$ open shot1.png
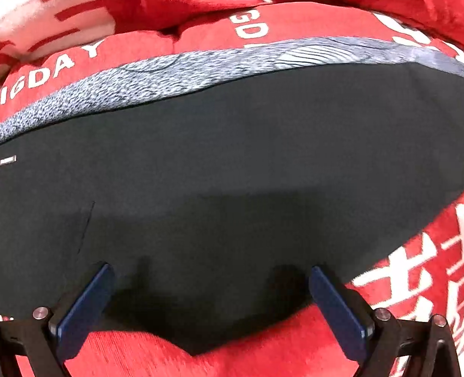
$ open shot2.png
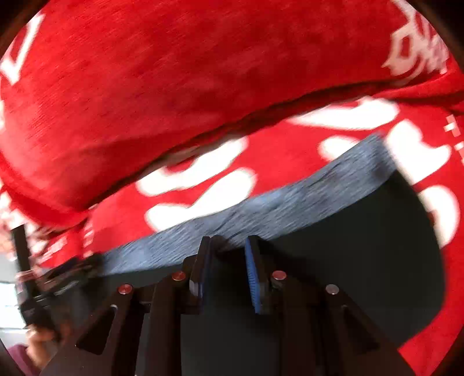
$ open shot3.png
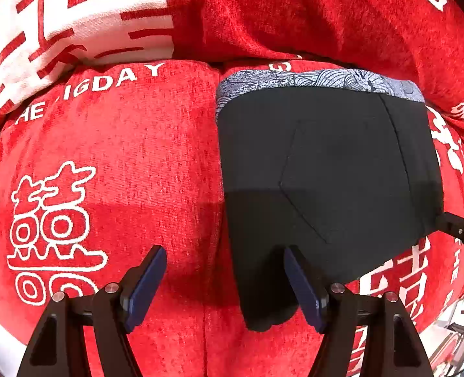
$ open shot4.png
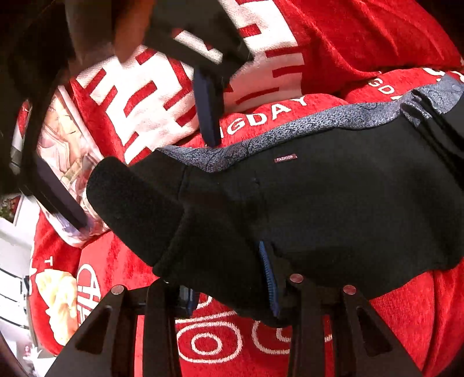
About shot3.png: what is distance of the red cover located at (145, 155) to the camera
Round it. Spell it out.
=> nineteen centimetres
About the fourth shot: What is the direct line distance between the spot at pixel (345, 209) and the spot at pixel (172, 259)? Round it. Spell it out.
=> twelve centimetres
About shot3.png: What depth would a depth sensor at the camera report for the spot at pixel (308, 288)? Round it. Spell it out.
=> eight centimetres
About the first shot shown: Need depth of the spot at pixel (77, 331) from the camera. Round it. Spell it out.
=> six centimetres
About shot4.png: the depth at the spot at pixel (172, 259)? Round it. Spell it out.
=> six centimetres
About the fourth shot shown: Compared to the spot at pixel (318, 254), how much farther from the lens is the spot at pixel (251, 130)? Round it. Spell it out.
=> thirteen centimetres
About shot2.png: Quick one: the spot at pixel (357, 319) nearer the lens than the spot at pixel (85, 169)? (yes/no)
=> yes
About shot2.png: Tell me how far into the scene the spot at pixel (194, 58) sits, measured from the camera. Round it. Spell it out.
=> eleven centimetres
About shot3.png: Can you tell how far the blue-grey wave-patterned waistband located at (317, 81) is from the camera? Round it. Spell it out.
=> fifteen centimetres
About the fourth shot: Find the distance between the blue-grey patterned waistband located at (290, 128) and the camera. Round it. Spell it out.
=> seventeen centimetres
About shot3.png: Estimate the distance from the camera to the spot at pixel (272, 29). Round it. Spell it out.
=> twenty centimetres
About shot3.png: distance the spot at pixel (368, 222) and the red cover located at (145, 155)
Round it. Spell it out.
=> twenty-one centimetres
